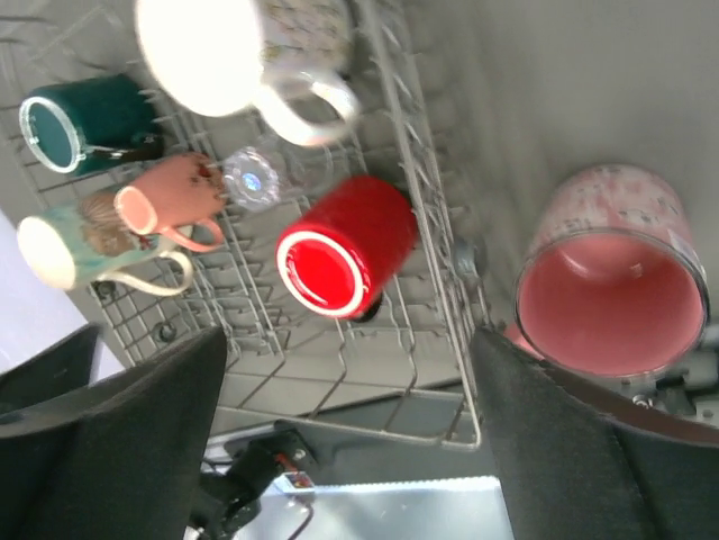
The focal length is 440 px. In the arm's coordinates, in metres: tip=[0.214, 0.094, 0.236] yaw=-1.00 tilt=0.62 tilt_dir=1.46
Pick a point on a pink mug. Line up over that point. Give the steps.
Pink mug: at (612, 281)
Where the gripper would land: (502, 173)
Gap right in the image: about 0.091 m
Gap up in the image: about -0.063 m
Image right, in the arm's axes = (cos(yaw), sin(yaw)) = (cos(-1.00), sin(-1.00)) = (0.540, -0.841)
Image up, in the arm's axes = (-sin(yaw), cos(yaw)) = (0.841, 0.540)
Move = gap right * image right + gap up * image up = 0.091 * (0.540, -0.841) + (-0.063) * (0.841, 0.540) = (-0.004, -0.111) m
Goal = tip + move = (0.214, 0.094) + (-0.004, -0.111) = (0.210, -0.017) m
Length of the move = sqrt((-0.004)^2 + (-0.111)^2) = 0.111 m
Lined up before moving (within 0.02 m)? 0.111 >= 0.02, so no
